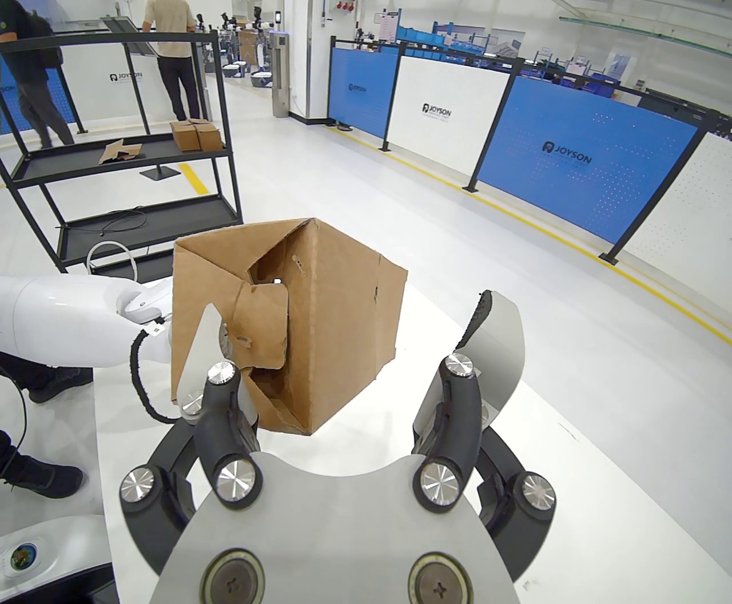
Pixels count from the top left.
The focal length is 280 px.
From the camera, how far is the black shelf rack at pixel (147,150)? 3.6 ft.
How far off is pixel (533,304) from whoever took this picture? 5.2 ft.
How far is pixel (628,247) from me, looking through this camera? 6.3 ft.
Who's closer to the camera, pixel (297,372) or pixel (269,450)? Pixel (297,372).
